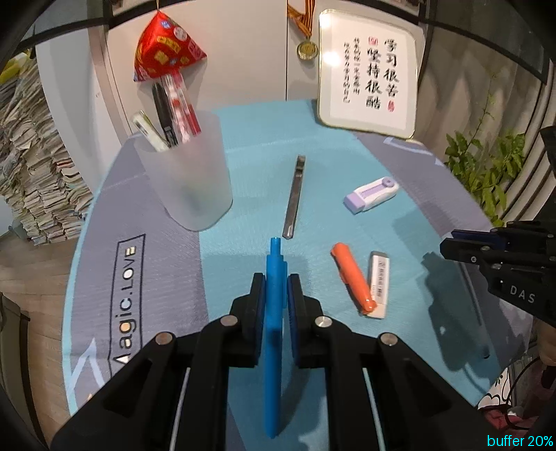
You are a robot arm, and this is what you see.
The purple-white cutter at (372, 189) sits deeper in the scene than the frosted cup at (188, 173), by 7 cm.
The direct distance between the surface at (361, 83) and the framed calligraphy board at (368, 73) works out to 3 cm.
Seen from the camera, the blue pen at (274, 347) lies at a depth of 11 cm.
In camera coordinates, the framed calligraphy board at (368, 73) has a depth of 28 cm.
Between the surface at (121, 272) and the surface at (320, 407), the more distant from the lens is the surface at (121, 272).
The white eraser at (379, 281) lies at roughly 16 cm from the camera.
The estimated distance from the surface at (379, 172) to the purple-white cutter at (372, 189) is 6 cm.
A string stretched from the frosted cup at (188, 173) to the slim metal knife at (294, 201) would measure 11 cm.
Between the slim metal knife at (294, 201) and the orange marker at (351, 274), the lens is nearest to the orange marker.
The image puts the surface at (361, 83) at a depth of 29 cm.
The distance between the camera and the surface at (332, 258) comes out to 18 cm.
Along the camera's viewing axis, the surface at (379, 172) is 26 cm out.
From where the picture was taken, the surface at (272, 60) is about 48 cm away.
